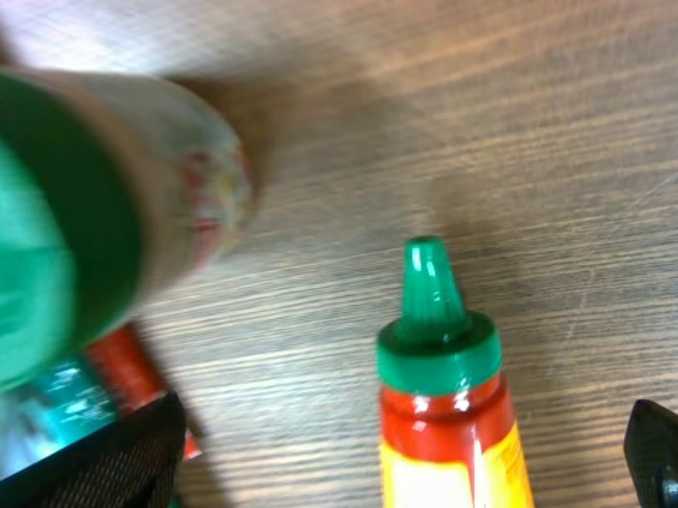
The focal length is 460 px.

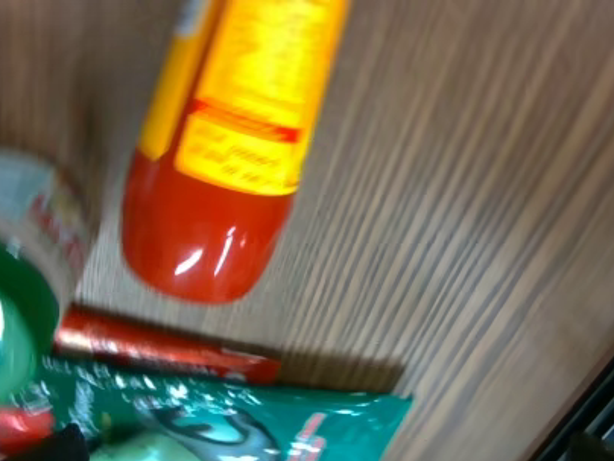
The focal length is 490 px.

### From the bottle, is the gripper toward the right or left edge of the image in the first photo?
left

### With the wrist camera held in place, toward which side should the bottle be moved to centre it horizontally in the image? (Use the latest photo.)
right

